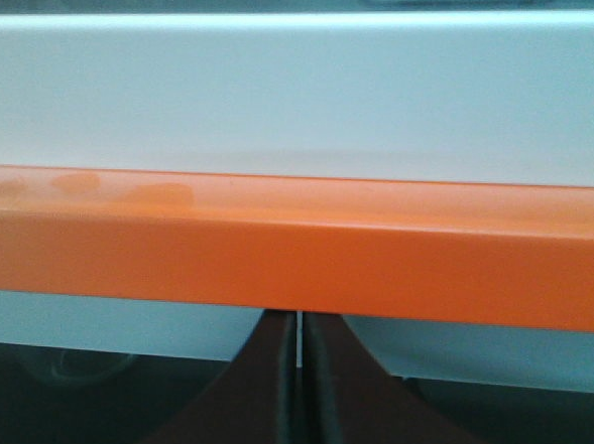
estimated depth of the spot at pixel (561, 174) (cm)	11
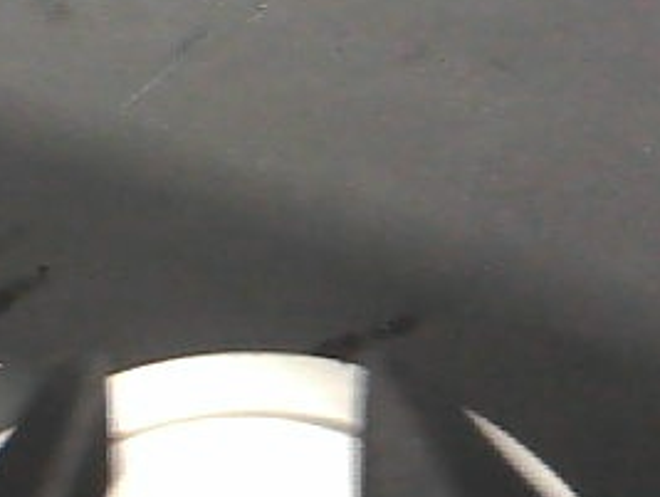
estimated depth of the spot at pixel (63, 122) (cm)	33
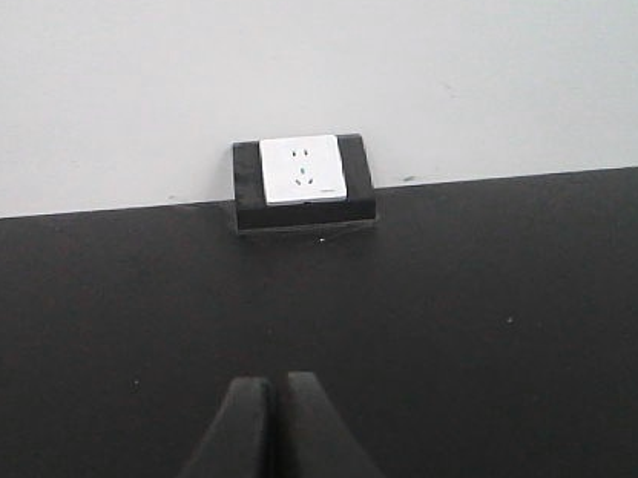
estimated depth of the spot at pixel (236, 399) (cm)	11
